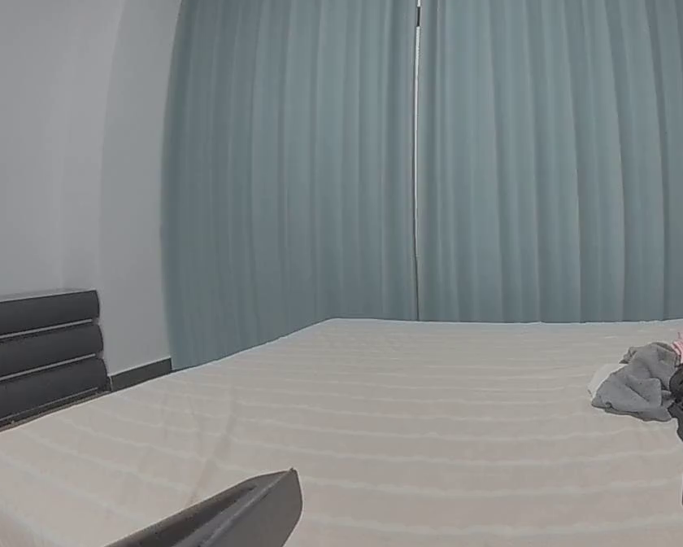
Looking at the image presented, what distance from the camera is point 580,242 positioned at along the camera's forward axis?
5.503 ft

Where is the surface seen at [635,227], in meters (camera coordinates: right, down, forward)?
(1.291, -0.216, 1.566)

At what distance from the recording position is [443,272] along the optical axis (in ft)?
6.444

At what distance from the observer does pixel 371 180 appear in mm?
2093

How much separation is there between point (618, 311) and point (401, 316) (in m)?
1.046

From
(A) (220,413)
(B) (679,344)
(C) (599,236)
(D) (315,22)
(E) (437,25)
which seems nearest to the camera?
(B) (679,344)

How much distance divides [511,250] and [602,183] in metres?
0.530

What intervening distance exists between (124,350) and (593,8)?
3098mm

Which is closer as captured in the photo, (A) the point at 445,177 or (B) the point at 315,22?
(A) the point at 445,177

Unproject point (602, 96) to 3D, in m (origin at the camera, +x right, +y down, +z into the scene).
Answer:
(1.143, -0.841, 1.586)

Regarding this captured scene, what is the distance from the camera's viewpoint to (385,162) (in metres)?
2.055

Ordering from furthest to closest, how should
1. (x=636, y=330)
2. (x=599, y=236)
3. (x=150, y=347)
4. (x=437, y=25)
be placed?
1. (x=150, y=347)
2. (x=437, y=25)
3. (x=599, y=236)
4. (x=636, y=330)

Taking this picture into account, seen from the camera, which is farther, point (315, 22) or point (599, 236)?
point (315, 22)

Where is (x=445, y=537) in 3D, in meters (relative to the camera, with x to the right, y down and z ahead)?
(0.090, 0.272, 0.384)

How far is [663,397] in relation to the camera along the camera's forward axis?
0.544 m

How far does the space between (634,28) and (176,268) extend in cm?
285.4

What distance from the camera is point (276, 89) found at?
2.308 meters

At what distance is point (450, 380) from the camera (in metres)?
0.894

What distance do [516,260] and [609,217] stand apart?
0.477m

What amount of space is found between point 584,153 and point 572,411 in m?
1.460

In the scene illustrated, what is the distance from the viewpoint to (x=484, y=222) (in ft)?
6.124

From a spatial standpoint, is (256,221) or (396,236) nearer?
(396,236)

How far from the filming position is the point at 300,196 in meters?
2.267
